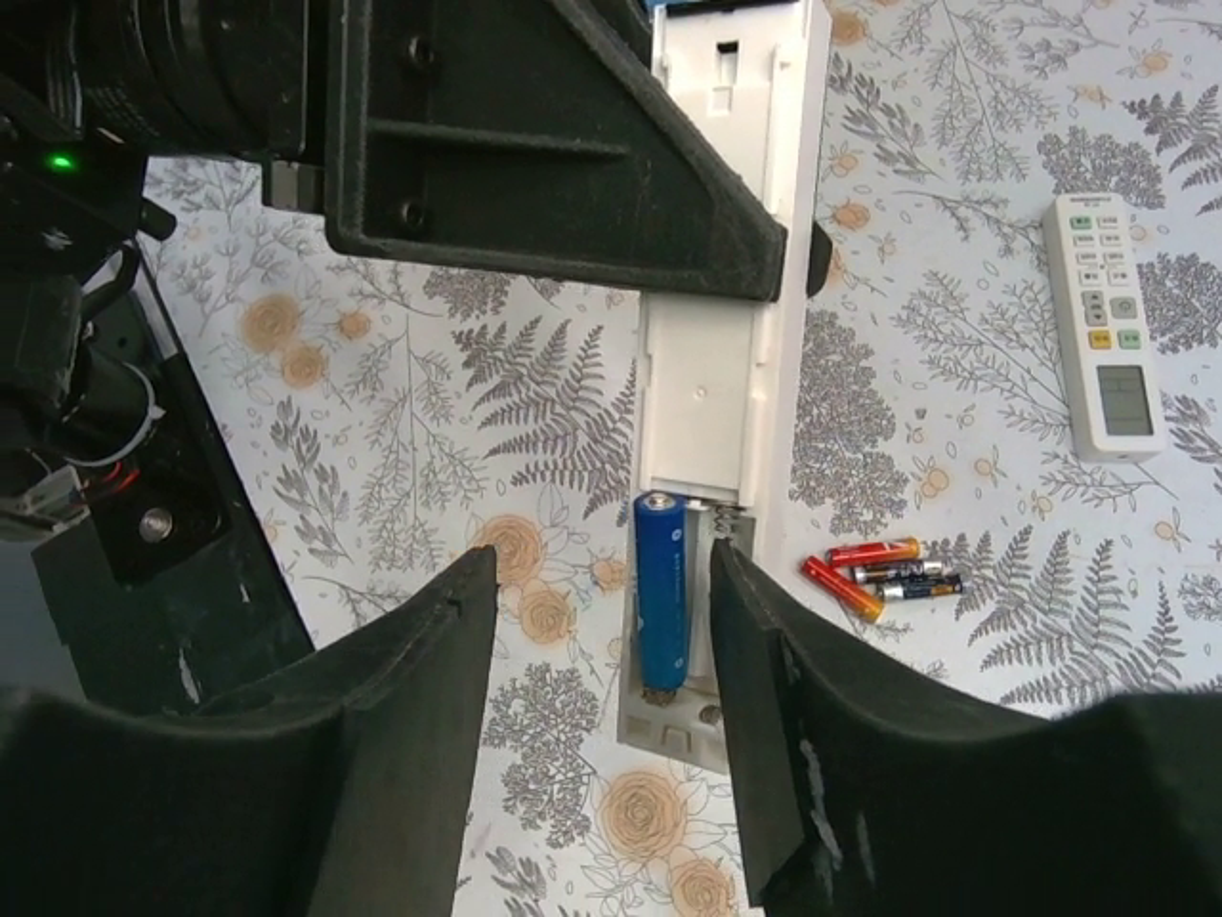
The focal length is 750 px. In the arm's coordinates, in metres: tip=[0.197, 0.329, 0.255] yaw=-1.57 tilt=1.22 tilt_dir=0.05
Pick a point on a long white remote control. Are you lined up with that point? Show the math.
Long white remote control: pixel (1114, 400)
Spot straight below the gripper: (611, 574)
Gap right in the image ≈ 0.224 m
Gap up in the image ≈ 0.124 m
Image right, in the arm's axes = (cos(yaw), sin(yaw)) = (cos(-1.57), sin(-1.57)) = (0.001, -1.000)
Image up, in the arm's axes = (-sin(yaw), cos(yaw)) = (1.000, 0.001)
Move = gap right × image right + gap up × image up = 0.224 × (0.001, -1.000) + 0.124 × (1.000, 0.001) = (0.124, -0.224) m
New position = tip + move = (0.197, 0.329) + (0.124, -0.224) = (0.321, 0.105) m
Distance to move = √(0.124² + (-0.224)²) = 0.256 m
Lined up (within 0.02 m)? 0.256 ≥ 0.02, so no
